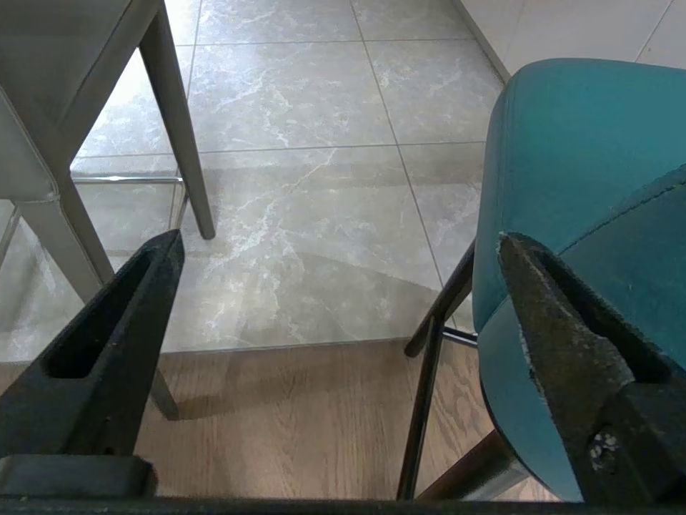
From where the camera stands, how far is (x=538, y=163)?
32.3cm

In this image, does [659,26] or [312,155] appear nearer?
[659,26]

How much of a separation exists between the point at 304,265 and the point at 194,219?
0.29 m

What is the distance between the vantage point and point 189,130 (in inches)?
30.77

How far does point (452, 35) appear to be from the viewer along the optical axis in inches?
66.96

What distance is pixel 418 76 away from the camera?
1518 millimetres

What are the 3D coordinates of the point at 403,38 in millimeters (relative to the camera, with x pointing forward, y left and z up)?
(1667, -212, 783)

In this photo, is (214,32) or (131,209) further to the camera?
(214,32)

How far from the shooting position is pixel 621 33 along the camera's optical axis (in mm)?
951

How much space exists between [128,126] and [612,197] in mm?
1280

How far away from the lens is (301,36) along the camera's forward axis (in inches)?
64.07

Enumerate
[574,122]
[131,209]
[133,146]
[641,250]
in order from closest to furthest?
1. [641,250]
2. [574,122]
3. [131,209]
4. [133,146]

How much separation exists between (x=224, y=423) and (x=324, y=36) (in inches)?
54.35

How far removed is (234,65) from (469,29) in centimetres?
88.6

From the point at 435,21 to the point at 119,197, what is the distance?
1.34m

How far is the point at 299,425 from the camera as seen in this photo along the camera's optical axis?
2.598 ft

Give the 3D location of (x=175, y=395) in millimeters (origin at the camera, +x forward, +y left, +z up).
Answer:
(802, 301, -248)

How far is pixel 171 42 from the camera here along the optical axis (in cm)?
66.2

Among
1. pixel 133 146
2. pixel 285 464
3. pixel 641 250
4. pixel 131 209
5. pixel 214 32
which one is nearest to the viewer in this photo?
pixel 641 250

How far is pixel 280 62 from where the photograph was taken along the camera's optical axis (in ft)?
4.95

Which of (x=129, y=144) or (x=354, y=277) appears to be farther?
(x=129, y=144)

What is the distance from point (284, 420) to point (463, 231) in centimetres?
60.3

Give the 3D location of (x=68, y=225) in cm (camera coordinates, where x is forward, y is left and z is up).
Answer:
(40.7, 25.5, 3.0)
